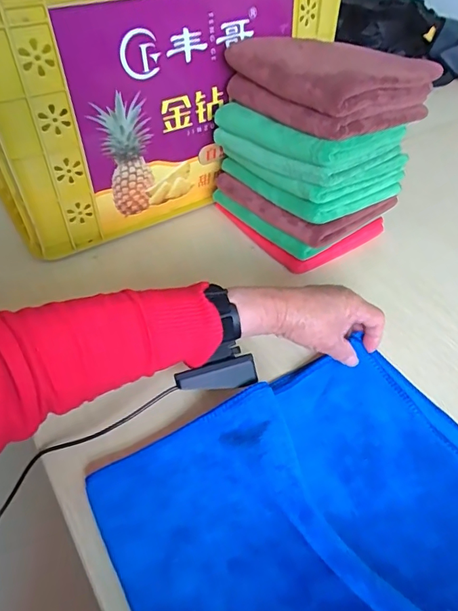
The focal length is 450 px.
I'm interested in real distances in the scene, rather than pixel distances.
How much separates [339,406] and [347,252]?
0.239 meters

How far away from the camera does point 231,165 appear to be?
56.5 cm

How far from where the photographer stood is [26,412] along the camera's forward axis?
31.6cm

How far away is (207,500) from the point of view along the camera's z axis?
1.200 feet

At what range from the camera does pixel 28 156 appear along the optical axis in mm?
485

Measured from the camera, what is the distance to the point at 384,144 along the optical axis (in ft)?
1.650

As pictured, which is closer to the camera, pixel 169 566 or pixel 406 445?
pixel 169 566

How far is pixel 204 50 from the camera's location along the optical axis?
19.87 inches

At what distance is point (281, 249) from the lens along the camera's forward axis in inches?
21.73

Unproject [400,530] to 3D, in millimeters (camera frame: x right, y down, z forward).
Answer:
(132, 171, 348)

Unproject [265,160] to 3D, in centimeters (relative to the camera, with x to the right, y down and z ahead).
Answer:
(4.2, -16.4, 50.1)

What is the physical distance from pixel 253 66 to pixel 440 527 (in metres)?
0.456

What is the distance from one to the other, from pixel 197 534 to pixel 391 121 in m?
0.443

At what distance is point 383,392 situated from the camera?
42.9 cm

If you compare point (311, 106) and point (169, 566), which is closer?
point (169, 566)

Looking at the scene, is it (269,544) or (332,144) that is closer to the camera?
(269,544)

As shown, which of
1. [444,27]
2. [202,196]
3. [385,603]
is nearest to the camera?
[385,603]

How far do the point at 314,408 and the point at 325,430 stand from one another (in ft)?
0.073

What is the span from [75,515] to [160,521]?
0.073 m

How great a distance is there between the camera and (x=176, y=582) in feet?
1.077

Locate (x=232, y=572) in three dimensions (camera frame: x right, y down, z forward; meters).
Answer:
(0.004, 0.188, 0.331)

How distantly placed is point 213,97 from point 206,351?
0.333 m

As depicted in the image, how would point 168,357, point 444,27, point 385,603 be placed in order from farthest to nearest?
point 444,27, point 168,357, point 385,603
